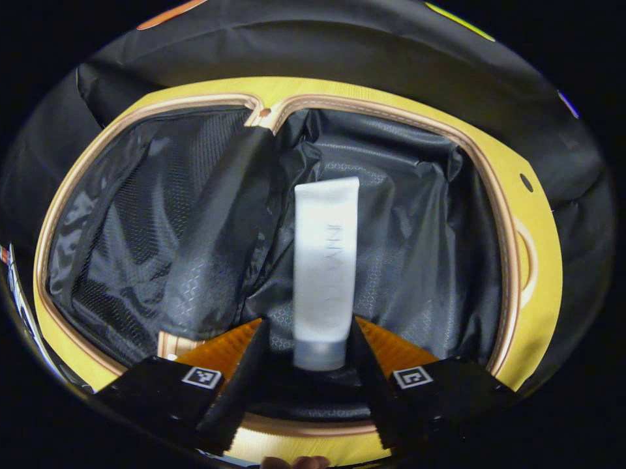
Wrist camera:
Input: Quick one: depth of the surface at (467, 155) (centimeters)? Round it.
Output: about 16 cm
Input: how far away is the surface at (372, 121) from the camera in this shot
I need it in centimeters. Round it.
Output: about 17 cm
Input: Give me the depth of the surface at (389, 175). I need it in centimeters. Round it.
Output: about 20 cm
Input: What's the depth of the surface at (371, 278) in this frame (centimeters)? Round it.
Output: about 17 cm
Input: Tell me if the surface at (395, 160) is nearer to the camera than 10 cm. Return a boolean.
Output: false
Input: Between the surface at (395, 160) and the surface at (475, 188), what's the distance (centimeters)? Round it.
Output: about 10 cm
